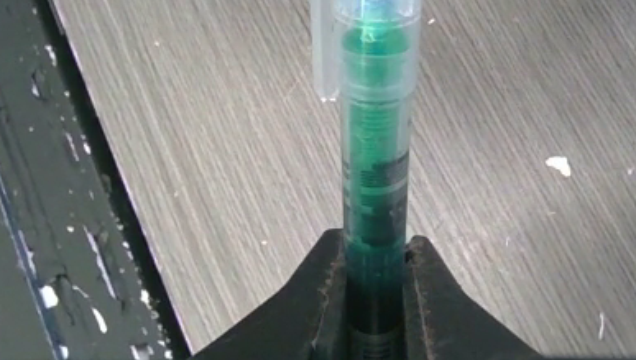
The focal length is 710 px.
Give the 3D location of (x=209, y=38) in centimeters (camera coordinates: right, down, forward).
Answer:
(-5.2, -6.9, 34.9)

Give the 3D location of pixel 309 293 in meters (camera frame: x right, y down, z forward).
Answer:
(-0.001, 0.017, 0.107)

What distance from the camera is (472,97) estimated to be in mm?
294

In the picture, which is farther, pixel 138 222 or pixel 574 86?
pixel 138 222

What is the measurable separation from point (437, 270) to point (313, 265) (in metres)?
0.021

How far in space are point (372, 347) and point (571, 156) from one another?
18.8 centimetres

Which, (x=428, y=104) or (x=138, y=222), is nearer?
(x=428, y=104)

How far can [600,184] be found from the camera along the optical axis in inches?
10.68

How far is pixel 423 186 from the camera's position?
11.86 inches

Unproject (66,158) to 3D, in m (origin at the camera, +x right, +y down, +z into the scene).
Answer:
(-0.128, -0.011, 0.379)

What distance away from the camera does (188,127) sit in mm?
351

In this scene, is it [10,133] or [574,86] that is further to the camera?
[10,133]

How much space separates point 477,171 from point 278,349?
0.717 ft

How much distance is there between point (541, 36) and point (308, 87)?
0.348ft

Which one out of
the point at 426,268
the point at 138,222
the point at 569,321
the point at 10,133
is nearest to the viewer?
the point at 426,268

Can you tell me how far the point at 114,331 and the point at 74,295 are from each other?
0.029m

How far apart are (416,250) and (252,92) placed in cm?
22.1

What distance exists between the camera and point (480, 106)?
0.960 ft

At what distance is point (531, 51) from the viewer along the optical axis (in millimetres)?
285

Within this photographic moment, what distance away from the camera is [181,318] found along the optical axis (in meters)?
0.347

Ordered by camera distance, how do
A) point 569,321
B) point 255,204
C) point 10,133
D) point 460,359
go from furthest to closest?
point 10,133 > point 255,204 > point 569,321 > point 460,359

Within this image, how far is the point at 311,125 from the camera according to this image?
1.064ft

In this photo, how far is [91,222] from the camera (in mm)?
371
